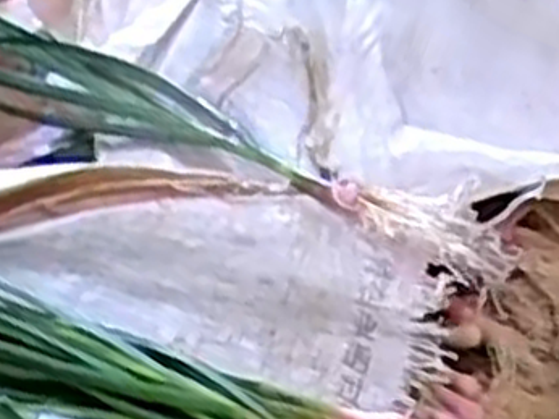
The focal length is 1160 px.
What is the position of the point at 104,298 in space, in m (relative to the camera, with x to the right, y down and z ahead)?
(-0.100, 0.051, 0.681)

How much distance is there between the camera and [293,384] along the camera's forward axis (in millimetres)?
644

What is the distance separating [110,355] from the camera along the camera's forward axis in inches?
21.90

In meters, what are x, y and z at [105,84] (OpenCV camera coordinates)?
(-0.118, -0.085, 0.809)

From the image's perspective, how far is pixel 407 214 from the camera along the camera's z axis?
0.623 meters

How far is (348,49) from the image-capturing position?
778mm

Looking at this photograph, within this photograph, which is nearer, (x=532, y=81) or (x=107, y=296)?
(x=107, y=296)

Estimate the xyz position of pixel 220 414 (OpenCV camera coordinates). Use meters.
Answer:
(-0.026, 0.093, 0.534)

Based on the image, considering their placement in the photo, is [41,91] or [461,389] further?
[41,91]

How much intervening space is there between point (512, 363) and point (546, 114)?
7.53 inches

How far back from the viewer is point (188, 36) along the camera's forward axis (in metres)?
0.822

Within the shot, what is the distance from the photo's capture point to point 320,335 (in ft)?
2.109

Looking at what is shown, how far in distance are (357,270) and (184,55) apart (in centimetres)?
24.3

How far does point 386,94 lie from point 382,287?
0.171m

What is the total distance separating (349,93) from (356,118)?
0.068 feet

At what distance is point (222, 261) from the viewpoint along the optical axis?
2.187 ft

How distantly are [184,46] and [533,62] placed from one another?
24.6 centimetres

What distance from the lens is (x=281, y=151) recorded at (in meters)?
0.742

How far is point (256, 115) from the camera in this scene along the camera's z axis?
2.498ft

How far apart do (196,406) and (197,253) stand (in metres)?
0.151
